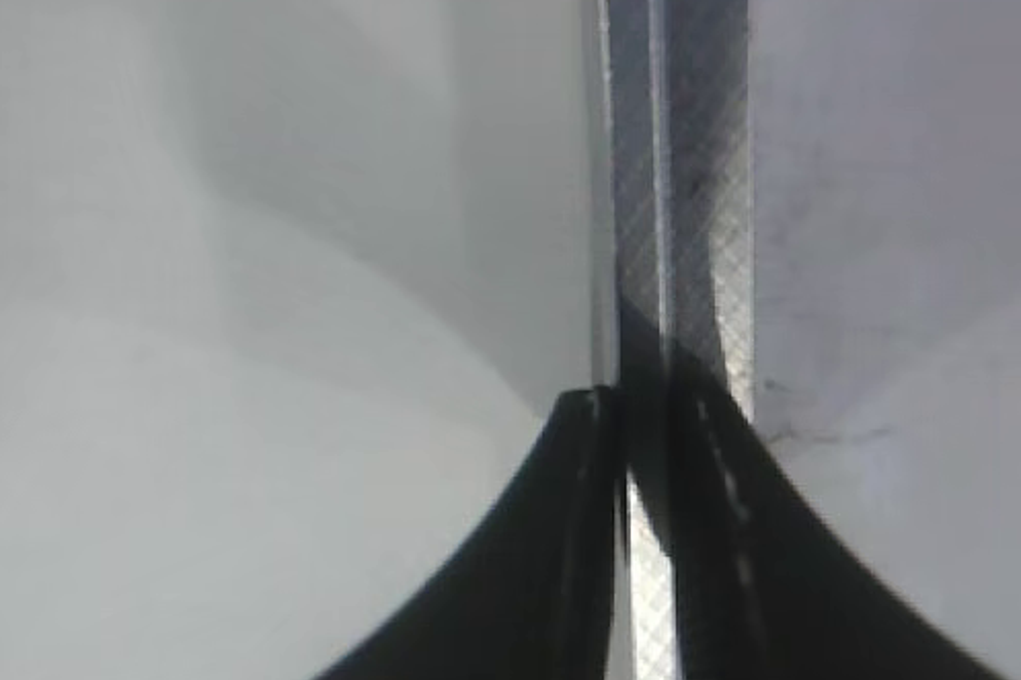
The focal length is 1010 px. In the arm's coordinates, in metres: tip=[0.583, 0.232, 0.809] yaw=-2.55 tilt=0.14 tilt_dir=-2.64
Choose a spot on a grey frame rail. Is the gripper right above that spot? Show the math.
Grey frame rail: pixel (678, 150)
Going straight down, the gripper lands at: (636, 426)
Offset right in the picture ≈ 0.005 m
Offset up in the picture ≈ 0.035 m
Picture right, in the arm's axes = (cos(yaw), sin(yaw)) = (cos(-2.55), sin(-2.55)) = (-0.830, -0.558)
Picture up, in the arm's axes = (-sin(yaw), cos(yaw)) = (0.558, -0.830)
Move = offset right * picture right + offset up * picture up = 0.005 * (-0.830, -0.558) + 0.035 * (0.558, -0.830) = (0.015, -0.032) m
Goal = tip + move = (0.583, 0.232) + (0.015, -0.032) = (0.598, 0.200) m
Distance to move = sqrt(0.015^2 + (-0.032)^2) = 0.035 m
Lined up (within 0.02 m)? 0.035 >= 0.02, so no
